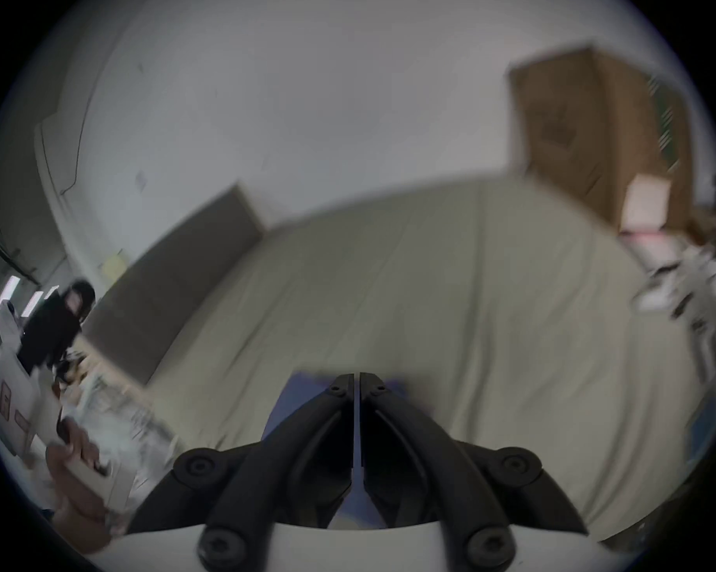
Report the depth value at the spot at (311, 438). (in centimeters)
6.0 cm
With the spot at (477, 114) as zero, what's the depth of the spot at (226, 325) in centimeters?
-8.6 cm
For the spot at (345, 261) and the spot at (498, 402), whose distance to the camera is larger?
The spot at (345, 261)
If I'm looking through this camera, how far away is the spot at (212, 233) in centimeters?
90.4 cm
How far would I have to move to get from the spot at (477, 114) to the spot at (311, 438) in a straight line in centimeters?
108.7 cm
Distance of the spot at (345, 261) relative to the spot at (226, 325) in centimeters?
39.1 cm
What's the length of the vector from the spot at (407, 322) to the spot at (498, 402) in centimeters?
18.0 cm
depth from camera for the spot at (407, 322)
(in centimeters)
33.9 cm
